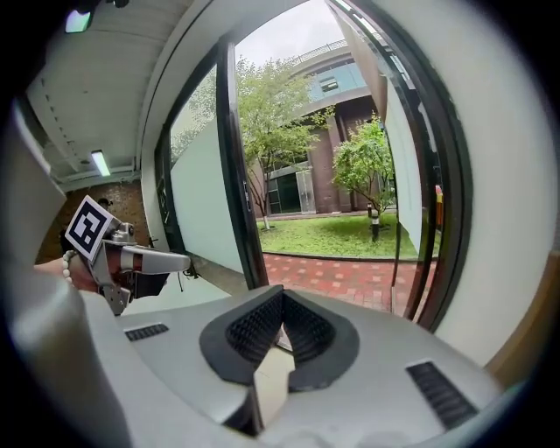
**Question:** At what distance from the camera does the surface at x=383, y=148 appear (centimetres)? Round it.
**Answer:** It's about 210 centimetres away.

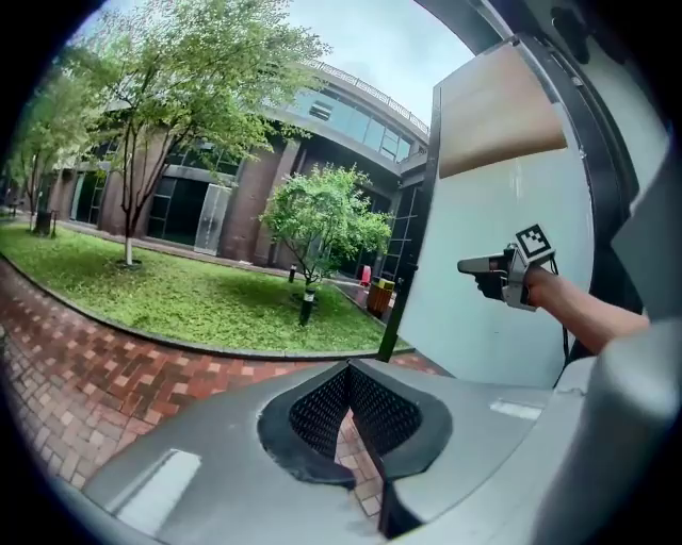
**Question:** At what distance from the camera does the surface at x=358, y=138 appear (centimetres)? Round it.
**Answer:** It's about 570 centimetres away.

